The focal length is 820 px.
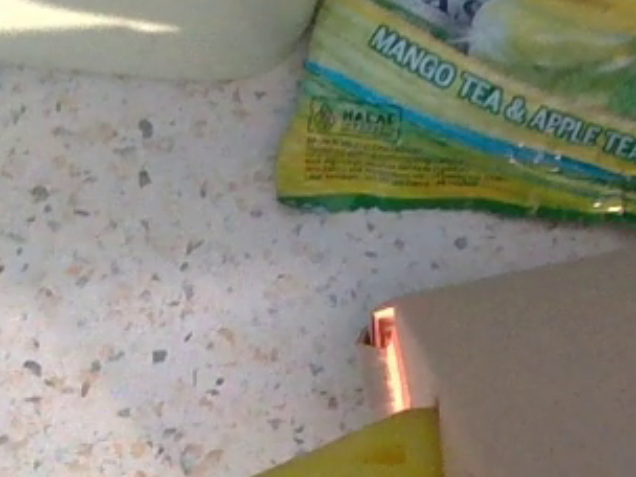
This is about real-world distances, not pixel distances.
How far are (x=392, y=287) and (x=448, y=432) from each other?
11.5cm

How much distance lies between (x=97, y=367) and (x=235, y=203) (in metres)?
0.046

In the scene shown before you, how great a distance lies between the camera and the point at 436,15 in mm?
178

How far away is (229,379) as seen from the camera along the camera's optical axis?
0.626 feet

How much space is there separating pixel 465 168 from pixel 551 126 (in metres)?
0.023

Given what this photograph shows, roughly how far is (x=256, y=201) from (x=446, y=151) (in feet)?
0.152

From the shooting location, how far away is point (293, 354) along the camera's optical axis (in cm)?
19.3

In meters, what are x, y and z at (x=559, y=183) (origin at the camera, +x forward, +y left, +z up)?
(0.189, -0.058, 0.013)

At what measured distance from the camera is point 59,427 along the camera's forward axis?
0.612 feet

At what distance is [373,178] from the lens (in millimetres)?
193

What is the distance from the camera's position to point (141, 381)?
189 millimetres

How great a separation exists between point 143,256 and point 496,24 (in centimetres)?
9.6

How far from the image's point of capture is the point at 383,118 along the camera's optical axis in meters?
0.184

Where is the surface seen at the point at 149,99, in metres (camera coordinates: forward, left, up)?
(0.198, 0.039, 0.033)

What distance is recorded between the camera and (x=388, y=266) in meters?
0.197

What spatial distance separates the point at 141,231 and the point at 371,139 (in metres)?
0.056

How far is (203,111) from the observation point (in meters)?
0.198

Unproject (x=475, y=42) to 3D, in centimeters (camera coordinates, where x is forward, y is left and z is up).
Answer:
(17.8, -3.5, 4.4)
